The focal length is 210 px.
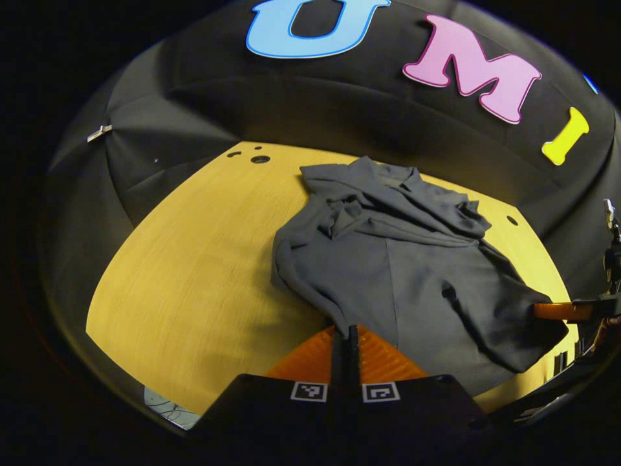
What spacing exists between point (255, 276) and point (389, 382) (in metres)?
0.226

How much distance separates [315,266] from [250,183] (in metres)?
0.287

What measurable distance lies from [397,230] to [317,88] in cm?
42.0

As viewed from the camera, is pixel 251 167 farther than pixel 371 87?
Yes

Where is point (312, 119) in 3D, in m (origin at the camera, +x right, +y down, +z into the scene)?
(-0.008, -0.344, 0.480)

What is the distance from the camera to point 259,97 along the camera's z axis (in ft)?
1.428

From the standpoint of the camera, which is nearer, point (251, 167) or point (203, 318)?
point (203, 318)

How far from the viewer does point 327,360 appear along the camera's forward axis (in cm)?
9.4

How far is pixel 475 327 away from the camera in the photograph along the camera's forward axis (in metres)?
0.176

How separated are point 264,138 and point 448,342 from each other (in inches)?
27.99

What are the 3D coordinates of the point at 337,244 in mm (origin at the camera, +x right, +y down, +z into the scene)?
(41, 19, 308)

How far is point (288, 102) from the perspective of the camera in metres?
0.440

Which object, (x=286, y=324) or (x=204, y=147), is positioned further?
(x=204, y=147)

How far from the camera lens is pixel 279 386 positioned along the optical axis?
66mm

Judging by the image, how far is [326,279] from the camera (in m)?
0.257

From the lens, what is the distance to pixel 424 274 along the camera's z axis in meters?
0.262

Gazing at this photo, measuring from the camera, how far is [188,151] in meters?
0.574

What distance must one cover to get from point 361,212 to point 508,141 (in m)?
0.496

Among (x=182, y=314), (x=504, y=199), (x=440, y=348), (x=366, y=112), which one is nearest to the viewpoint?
(x=440, y=348)

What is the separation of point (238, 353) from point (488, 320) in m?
0.325

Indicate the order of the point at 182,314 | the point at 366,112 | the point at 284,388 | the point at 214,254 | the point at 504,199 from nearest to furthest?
1. the point at 284,388
2. the point at 182,314
3. the point at 214,254
4. the point at 366,112
5. the point at 504,199

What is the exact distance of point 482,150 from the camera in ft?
1.238

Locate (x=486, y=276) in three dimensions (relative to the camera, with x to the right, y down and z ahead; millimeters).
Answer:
(286, 81, 245)
